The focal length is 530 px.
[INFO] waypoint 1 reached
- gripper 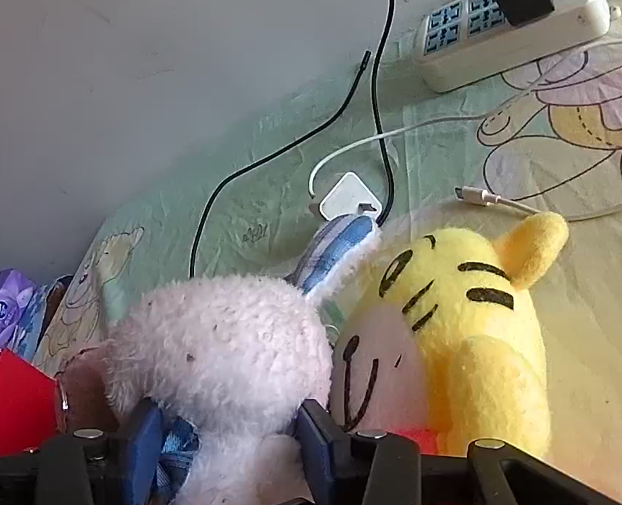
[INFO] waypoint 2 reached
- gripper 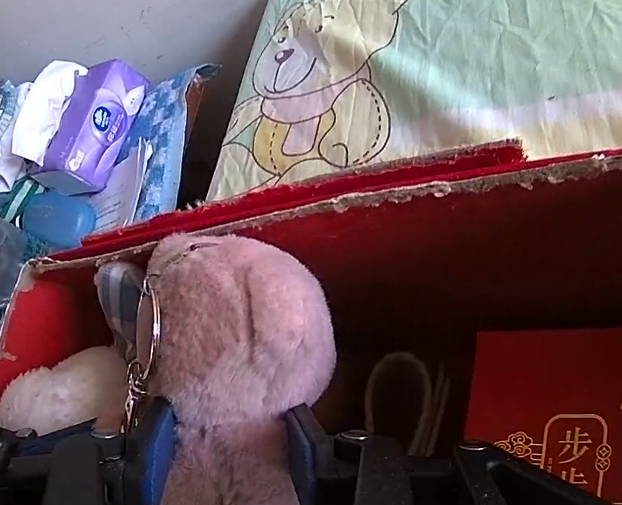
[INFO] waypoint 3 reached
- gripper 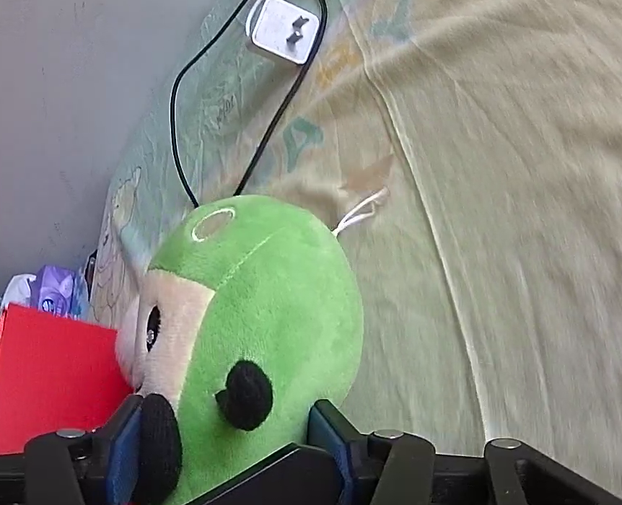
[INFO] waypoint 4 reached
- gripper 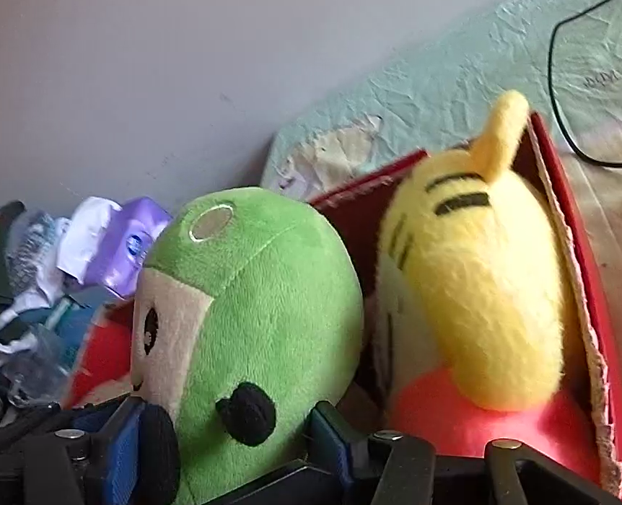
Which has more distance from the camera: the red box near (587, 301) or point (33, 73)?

It would be point (33, 73).

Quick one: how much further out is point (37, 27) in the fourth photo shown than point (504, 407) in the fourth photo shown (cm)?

Roughly 48.2cm farther from the camera.

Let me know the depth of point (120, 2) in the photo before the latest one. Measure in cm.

Estimated at 55.7cm.

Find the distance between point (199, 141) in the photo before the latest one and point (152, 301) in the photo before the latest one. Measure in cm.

I get 35.9cm.

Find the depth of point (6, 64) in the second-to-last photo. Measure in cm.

Approximately 59.7cm.

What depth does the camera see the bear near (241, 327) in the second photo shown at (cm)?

The bear near (241, 327) in the second photo shown sits about 12.3cm away.

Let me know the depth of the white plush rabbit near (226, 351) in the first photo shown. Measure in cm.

The depth is 12.8cm.

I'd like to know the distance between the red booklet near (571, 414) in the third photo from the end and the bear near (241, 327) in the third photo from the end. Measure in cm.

Roughly 11.1cm.

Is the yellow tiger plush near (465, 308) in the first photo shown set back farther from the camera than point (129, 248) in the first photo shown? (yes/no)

no

